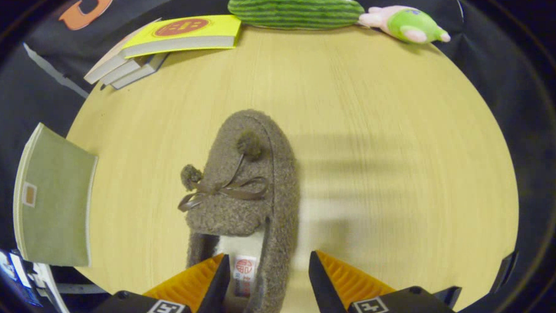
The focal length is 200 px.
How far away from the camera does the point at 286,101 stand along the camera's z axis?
0.903ft

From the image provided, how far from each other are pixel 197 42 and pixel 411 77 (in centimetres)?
41.9

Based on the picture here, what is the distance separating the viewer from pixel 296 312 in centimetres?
15.8

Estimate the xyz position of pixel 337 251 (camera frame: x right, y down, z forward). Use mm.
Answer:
(64, 110, 182)

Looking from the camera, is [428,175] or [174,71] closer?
[428,175]

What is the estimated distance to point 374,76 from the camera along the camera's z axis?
0.875 ft

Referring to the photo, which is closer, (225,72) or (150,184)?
(150,184)

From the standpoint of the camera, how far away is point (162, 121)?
1.052 feet

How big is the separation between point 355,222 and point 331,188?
0.05 metres

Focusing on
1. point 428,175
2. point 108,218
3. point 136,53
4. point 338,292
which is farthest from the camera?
point 136,53

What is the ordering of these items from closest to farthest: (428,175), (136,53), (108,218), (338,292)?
1. (338,292)
2. (428,175)
3. (108,218)
4. (136,53)

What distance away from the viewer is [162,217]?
9.45 inches

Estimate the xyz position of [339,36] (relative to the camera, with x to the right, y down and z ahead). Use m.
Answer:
(0.127, -0.286, 0.328)

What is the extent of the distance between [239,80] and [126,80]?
0.35 meters

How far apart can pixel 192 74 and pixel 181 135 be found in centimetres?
17.7

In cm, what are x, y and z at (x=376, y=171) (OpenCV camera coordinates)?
(11.1, 1.6, 20.9)

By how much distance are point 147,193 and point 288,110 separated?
0.831 feet

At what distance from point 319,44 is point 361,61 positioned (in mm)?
94

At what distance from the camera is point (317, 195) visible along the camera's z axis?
8.37 inches

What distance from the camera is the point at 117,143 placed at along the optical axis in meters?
0.33

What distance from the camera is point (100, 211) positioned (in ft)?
0.88

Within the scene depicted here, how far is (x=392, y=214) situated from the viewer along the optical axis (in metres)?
0.18

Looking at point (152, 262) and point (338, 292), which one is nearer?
point (338, 292)
